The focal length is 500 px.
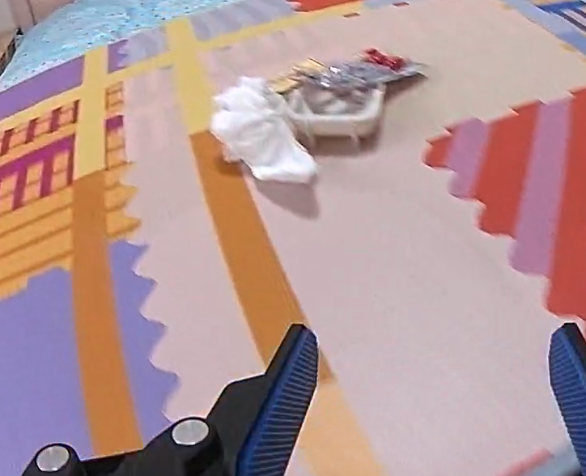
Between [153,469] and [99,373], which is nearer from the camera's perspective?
[153,469]

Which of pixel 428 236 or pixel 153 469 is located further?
pixel 428 236

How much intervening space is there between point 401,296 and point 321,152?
0.365 ft

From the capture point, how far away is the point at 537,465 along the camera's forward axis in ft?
0.508

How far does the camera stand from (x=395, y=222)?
0.249 meters

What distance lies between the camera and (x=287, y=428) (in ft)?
0.329

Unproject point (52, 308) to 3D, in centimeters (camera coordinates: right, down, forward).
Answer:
(-13.6, 3.8, 25.1)

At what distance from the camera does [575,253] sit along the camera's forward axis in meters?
0.214

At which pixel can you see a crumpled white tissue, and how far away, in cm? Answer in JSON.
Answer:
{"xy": [265, 141], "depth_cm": 27.9}

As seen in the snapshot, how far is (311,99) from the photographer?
0.301 meters

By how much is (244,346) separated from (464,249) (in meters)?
0.114

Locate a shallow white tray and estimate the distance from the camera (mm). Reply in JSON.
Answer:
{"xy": [341, 121], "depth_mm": 278}

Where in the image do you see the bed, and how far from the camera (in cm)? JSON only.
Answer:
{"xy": [42, 428], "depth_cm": 20.4}

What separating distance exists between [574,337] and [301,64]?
1.042ft

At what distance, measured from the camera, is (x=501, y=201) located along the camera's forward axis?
0.245m

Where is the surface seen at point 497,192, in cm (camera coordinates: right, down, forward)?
(10.9, -2.4, 25.0)

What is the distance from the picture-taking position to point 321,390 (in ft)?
0.648

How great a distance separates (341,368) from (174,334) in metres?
0.081

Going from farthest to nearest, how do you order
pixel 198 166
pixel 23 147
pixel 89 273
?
pixel 23 147 → pixel 198 166 → pixel 89 273

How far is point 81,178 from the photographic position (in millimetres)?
319
